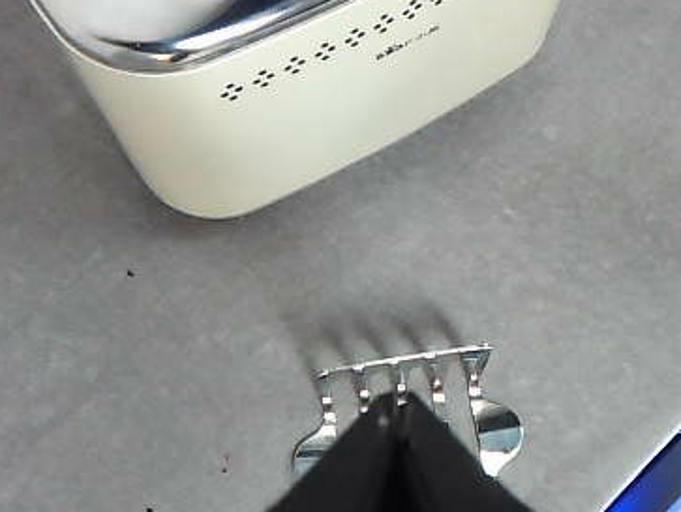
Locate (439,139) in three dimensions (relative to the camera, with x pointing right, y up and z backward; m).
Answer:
(0.057, 0.067, -0.486)

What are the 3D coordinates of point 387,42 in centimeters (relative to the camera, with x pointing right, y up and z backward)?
(2.0, 9.0, -35.5)

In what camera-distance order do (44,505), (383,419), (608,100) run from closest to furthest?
(383,419) < (44,505) < (608,100)

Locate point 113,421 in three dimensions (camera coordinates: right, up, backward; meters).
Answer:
(-0.114, -0.083, -0.440)

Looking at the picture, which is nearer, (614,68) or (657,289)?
(657,289)

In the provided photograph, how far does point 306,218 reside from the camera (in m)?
0.47

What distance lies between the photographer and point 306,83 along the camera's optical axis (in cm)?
35.1

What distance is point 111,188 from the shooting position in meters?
0.48

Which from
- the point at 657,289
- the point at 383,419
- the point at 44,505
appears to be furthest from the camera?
the point at 657,289

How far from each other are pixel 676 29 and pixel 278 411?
1.078 ft

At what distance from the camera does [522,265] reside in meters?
0.46

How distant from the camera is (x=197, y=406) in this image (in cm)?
44.2

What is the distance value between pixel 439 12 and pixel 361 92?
0.171 feet

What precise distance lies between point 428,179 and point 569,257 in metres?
0.09

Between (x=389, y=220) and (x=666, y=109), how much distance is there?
7.06 inches

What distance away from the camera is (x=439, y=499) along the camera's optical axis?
94 mm

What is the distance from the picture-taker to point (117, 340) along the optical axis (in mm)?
453

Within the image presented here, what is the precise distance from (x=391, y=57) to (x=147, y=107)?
0.354ft

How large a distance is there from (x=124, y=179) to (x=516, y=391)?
9.56 inches

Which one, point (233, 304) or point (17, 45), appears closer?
point (233, 304)

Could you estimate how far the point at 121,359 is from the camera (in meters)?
0.45

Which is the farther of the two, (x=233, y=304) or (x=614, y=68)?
(x=614, y=68)

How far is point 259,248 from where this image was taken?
46.7cm
